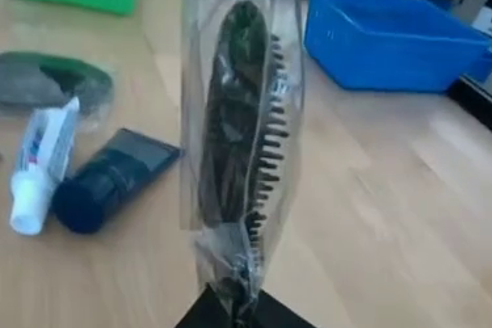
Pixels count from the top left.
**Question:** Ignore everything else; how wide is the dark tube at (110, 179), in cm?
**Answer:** 3.0 centimeters

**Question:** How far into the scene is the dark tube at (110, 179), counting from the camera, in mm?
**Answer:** 217 millimeters

